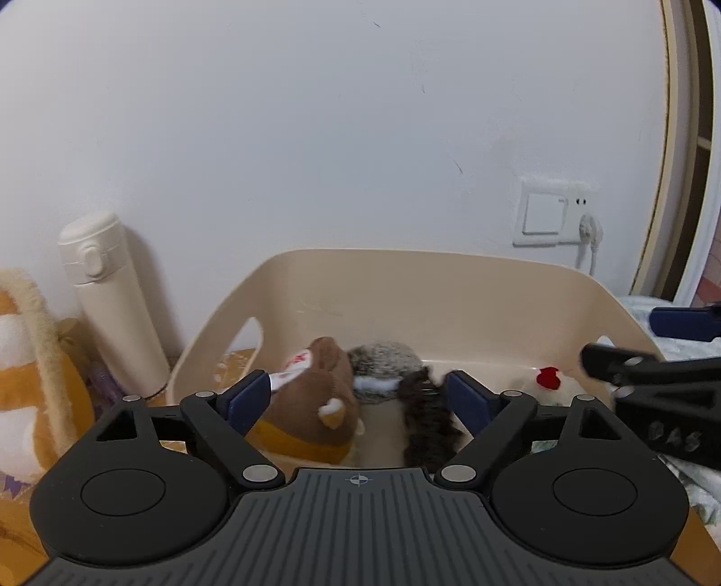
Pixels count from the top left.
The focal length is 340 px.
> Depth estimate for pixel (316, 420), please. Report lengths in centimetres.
Estimated at 17.1 cm.
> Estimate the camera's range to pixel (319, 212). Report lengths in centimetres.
That's 31.0 cm.
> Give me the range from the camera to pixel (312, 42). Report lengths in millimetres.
The camera is 228 mm from pixel (312, 42).
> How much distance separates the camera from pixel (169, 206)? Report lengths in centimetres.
Approximately 26.5 cm.
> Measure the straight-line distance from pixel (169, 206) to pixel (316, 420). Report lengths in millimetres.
231 mm
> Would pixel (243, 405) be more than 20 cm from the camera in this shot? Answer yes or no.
No.
